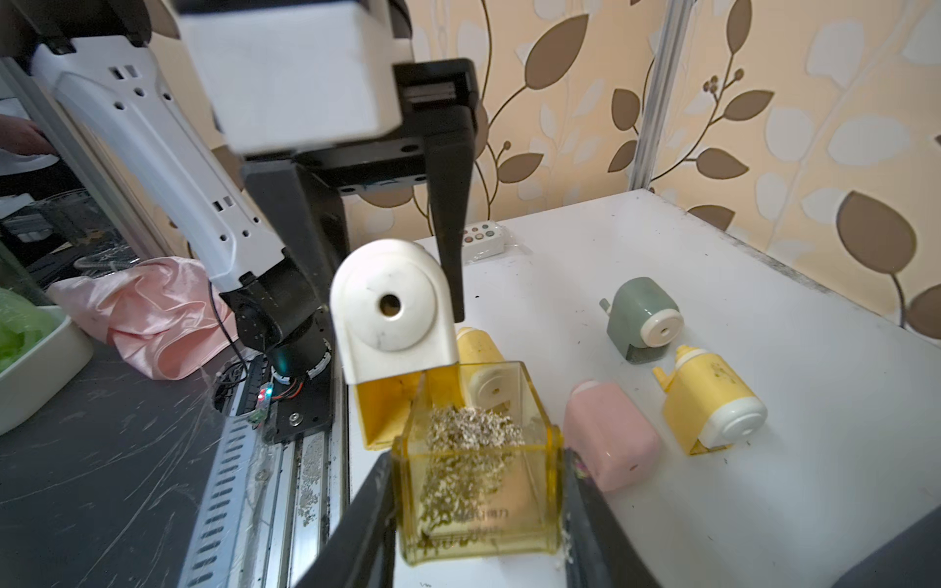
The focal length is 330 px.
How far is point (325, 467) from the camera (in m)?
0.339
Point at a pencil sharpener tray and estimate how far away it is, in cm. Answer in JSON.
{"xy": [475, 508], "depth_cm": 8.5}
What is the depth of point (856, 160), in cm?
43.8
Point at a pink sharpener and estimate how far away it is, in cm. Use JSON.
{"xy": [611, 438], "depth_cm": 26.6}
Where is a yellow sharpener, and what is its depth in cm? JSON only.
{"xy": [707, 403], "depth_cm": 29.1}
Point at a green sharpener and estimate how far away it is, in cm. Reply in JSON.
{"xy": [643, 319], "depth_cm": 36.7}
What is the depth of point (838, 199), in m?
0.463
